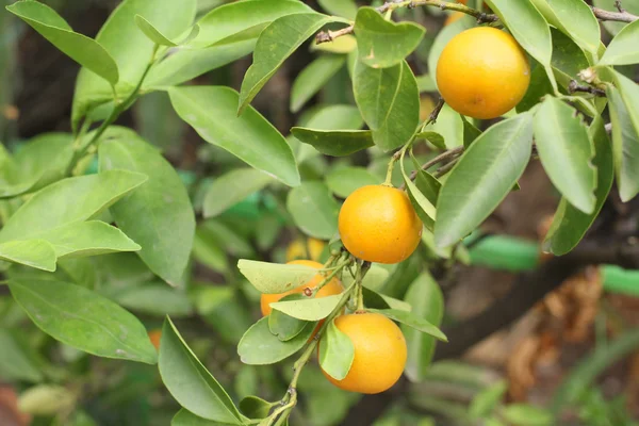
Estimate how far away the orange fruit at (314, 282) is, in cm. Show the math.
Edges: (260, 306), (341, 282)
Physical size: about 5.4 cm
Apparent size = sqrt((341 - 260)^2 + (306 - 282)^2) = 84 px
Focal length: about 670 px
Distance = focal length * physical size / apparent size = 670 * 5.4 / 84 = 43.1 cm
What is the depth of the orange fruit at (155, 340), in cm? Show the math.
Edges: (156, 329), (156, 349)
Physical size: about 3.3 cm
Apparent size = 349 - 329 = 20 px
Distance = focal length * physical size / apparent size = 670 * 3.3 / 20 = 110.5 cm
